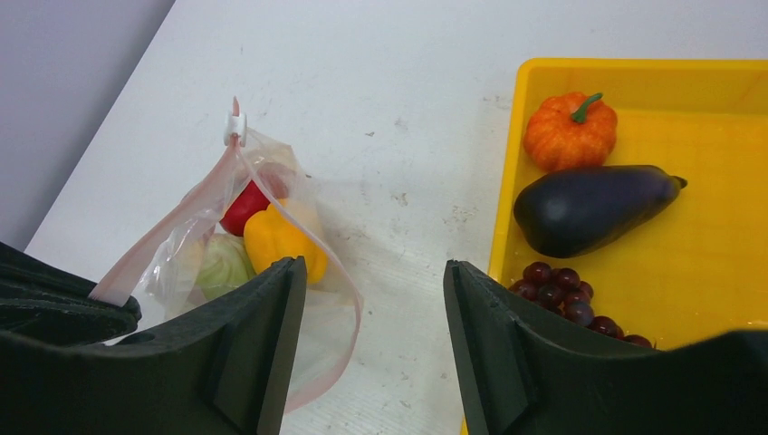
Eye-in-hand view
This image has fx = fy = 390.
### Facing the camera, which way do I nudge the yellow toy pepper at (x=281, y=240) so it gets nearer the orange pumpkin, my left or right? Format: JSON
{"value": "left"}

### Sharing only one half of the picture, right or left, which half would mostly leave out the dark purple eggplant? Format: JSON
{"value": "left"}

### Sweeping your eyes left to right across the picture, which one do you see second, the yellow toy pepper at (x=281, y=240) or the orange pumpkin? Format: JSON
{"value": "the orange pumpkin"}

### Hand placement for shoving the dark purple eggplant away from the gripper: left or right side of it, from the camera's view? Format: JSON
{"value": "left"}

### Suppose the photo is turned upside down. Does the orange pumpkin end up nearer the bottom than the yellow toy pepper at (x=281, y=240)? Format: JSON
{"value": "yes"}

